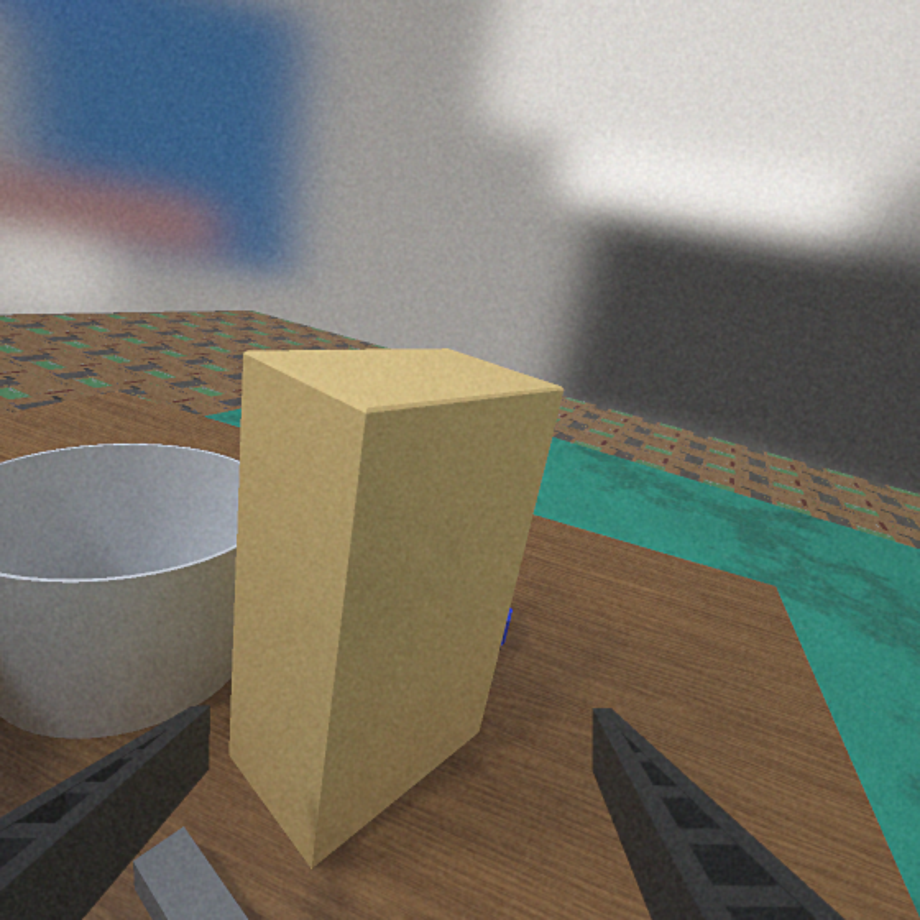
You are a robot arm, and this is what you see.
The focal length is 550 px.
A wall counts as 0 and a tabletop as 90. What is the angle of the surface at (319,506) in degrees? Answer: about 0 deg
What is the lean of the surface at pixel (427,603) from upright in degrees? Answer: about 0 deg
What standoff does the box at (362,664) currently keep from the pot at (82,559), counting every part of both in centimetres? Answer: about 2 cm
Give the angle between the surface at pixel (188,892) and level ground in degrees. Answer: about 0 deg
